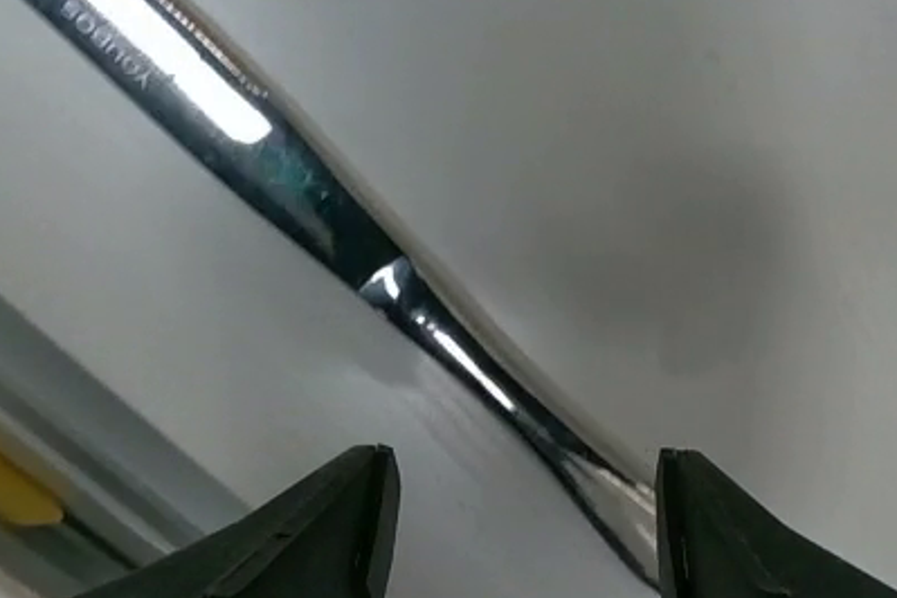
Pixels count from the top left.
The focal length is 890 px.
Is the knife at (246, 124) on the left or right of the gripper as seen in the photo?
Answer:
left
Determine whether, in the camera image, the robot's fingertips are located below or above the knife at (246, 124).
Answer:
below
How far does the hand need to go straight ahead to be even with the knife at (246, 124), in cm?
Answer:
3.5 centimeters
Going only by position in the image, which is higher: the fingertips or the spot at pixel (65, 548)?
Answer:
the fingertips
